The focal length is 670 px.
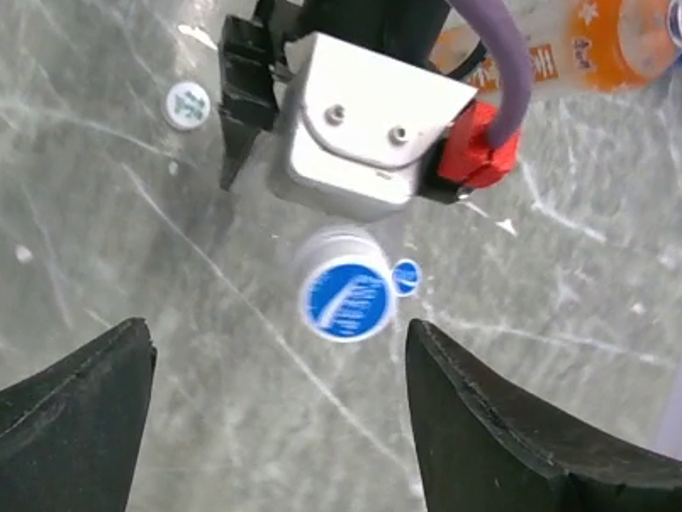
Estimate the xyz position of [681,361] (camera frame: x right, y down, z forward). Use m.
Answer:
(0.358, 0.112, 0.723)

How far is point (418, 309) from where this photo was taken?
0.541m

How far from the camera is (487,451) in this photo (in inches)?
3.36

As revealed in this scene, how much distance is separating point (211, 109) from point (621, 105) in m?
0.405

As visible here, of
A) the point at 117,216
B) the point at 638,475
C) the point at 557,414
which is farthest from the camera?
the point at 117,216

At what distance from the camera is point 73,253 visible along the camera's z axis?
403 millimetres

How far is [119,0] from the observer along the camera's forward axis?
1.324 ft

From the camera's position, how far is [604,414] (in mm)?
668

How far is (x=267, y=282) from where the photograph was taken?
1.547 ft

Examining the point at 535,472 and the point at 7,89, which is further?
the point at 7,89

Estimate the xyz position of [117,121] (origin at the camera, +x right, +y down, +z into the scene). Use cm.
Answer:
(-14.0, -8.5, 40.9)

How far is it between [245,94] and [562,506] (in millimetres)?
202

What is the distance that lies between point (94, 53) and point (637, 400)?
1.976ft

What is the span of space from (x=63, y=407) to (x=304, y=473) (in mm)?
433

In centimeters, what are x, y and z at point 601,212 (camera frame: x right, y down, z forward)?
(24.3, -4.1, 63.9)

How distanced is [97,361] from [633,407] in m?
0.683

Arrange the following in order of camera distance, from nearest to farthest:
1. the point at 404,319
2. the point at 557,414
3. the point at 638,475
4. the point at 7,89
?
the point at 638,475 → the point at 557,414 → the point at 7,89 → the point at 404,319

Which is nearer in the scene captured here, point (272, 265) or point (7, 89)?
point (7, 89)

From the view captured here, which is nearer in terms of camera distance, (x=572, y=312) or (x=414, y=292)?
(x=414, y=292)

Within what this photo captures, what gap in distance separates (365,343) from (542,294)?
0.616ft

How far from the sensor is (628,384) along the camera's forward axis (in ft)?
2.238

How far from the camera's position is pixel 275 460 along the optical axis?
489 millimetres

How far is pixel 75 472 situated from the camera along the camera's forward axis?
98 millimetres
